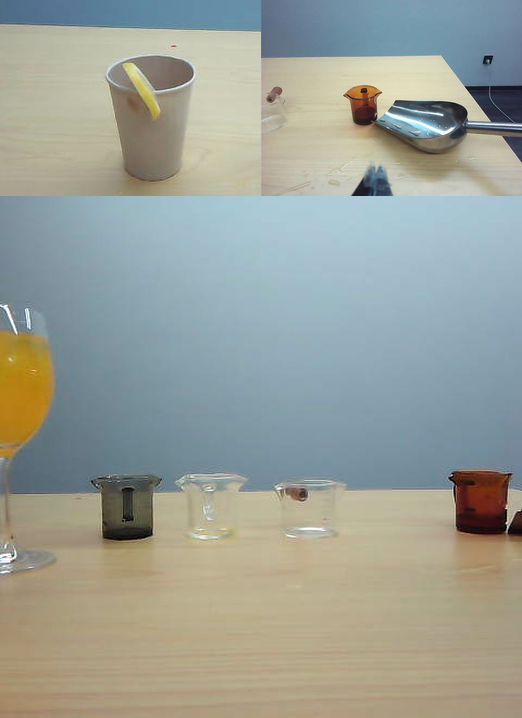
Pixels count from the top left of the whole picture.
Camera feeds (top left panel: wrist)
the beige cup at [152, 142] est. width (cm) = 5.9
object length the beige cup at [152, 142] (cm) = 10.9
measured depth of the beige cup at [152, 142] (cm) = 33.5
